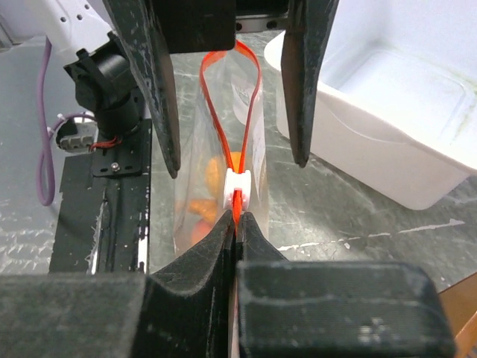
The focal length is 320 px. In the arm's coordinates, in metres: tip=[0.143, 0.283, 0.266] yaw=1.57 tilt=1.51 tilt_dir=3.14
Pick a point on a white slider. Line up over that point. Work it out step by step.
White slider: pixel (237, 188)
Spot straight below the gripper: (238, 218)
Gap right in the picture ≈ -0.001 m
Gap up in the picture ≈ 0.004 m
Picture right, in the arm's axes = (cos(yaw), sin(yaw)) = (cos(1.57), sin(1.57)) = (0.001, 1.000)
Picture up, in the arm's axes = (-sin(yaw), cos(yaw)) = (-1.000, 0.001)
Move = gap right * picture right + gap up * picture up = -0.001 * (0.001, 1.000) + 0.004 * (-1.000, 0.001) = (-0.004, -0.001) m
Goal = tip + move = (0.143, 0.283) + (-0.004, -0.001) = (0.139, 0.282) m
Distance to move = sqrt((-0.004)^2 + (-0.001)^2) = 0.004 m
Lined up already (within 0.02 m)? 0.004 < 0.02, so yes
